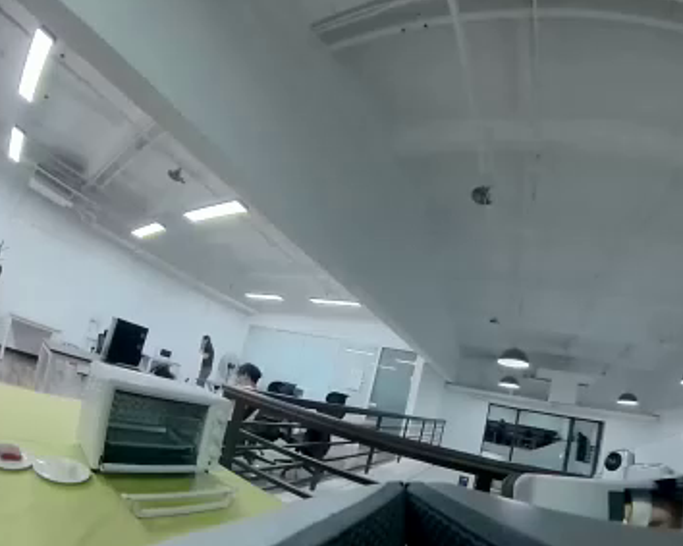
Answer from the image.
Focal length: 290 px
- the spot at pixel [635, 494] distance from lens: 8 centimetres
- estimated 3D distance, the spot at pixel [545, 114] to the spot at pixel [456, 161]: 93 centimetres
- far object the spot at pixel [541, 174] vs the spot at pixel [408, 319]: the spot at pixel [408, 319]
- the spot at pixel [456, 161] distance to camera: 273 centimetres
- the spot at pixel [435, 170] minus the spot at pixel [545, 114] depth: 92 centimetres
